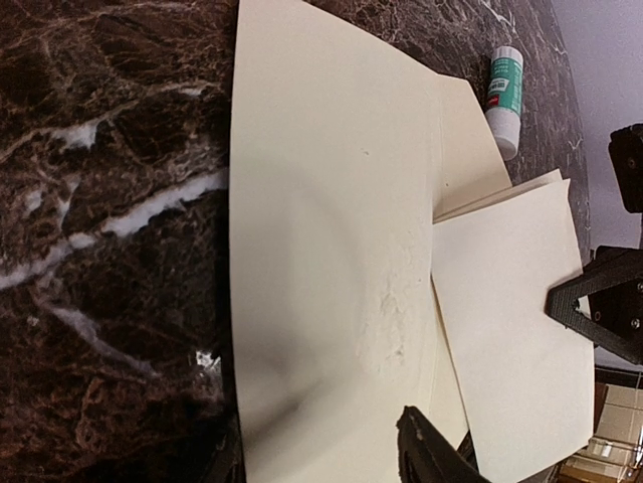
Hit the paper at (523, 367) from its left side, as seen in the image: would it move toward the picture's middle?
no
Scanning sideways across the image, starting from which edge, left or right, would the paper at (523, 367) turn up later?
left
